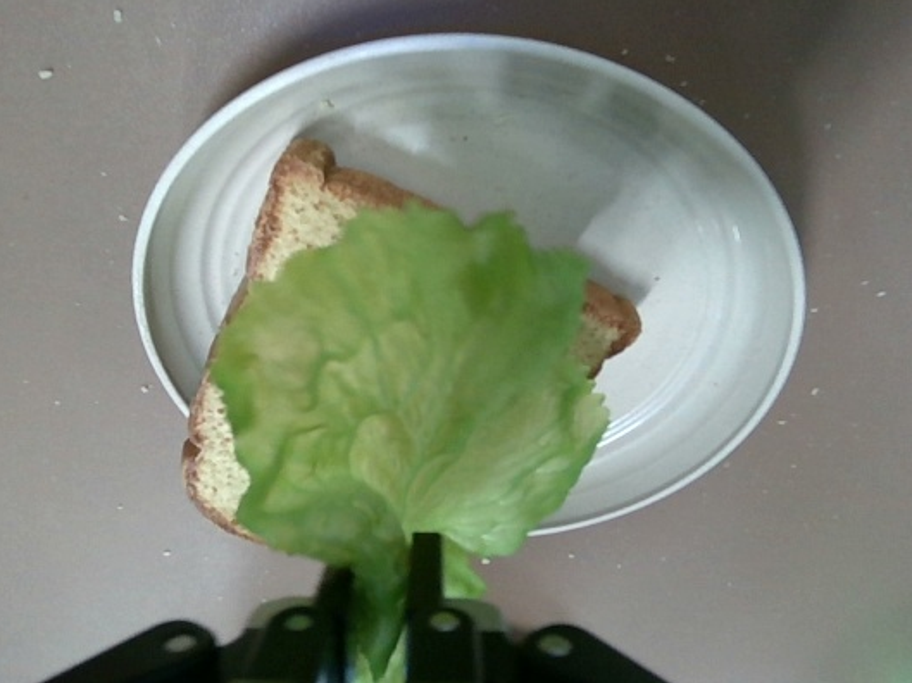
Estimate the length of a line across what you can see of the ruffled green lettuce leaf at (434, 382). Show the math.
Actual span ≈ 9.9 cm
Edges: (255, 536), (580, 257)
Span in the image = √((580 - 255)² + (536 - 257)²) = 428 px
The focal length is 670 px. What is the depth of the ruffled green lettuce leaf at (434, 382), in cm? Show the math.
Distance from the camera = focal length × actual span / span in the image = 670 × 9.9 / 428 = 15.5 cm
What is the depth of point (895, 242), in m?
0.198
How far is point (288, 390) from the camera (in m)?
0.150
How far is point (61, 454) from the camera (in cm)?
30.9
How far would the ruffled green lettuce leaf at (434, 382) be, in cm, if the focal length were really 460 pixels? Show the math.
Distance from the camera = focal length × actual span / span in the image = 460 × 9.9 / 428 = 10.6 cm
